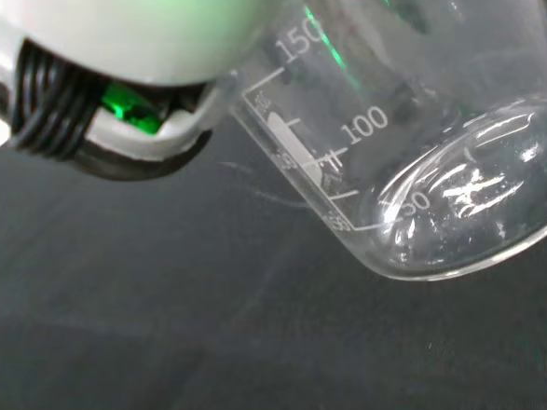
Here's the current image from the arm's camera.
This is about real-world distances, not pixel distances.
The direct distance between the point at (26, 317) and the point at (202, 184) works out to 12.9 centimeters.
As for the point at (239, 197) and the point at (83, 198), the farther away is the point at (83, 198).
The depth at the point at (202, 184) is 36.9 centimeters.
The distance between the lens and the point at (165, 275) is 30.4 centimeters.
